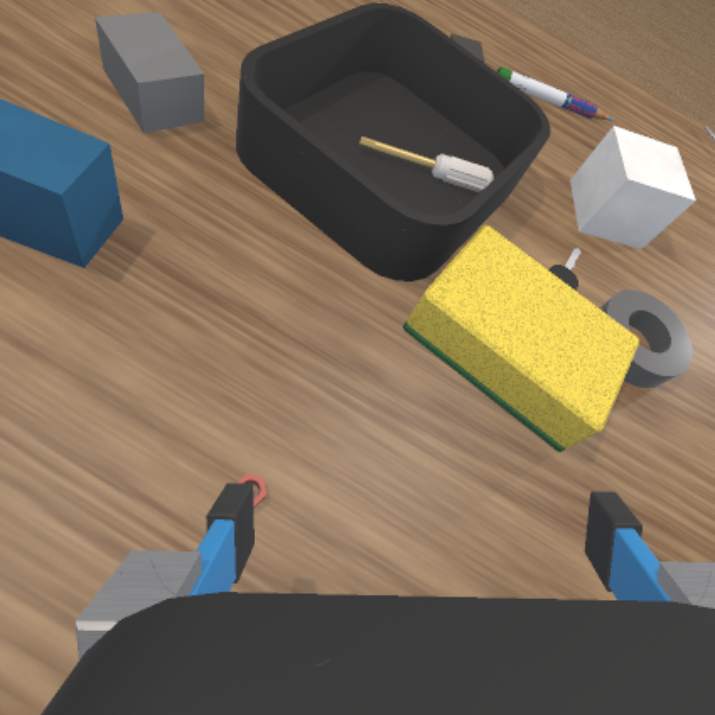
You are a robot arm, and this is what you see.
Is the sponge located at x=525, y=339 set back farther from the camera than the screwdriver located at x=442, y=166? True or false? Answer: false
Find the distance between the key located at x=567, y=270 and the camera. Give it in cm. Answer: 35.5 centimeters
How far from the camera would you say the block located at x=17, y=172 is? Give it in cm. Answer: 22.5 centimeters
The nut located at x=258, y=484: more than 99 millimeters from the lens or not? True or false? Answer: true
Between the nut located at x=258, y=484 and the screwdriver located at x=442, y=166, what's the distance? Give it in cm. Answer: 24.1 centimeters
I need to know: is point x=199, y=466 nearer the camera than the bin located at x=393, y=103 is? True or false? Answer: true
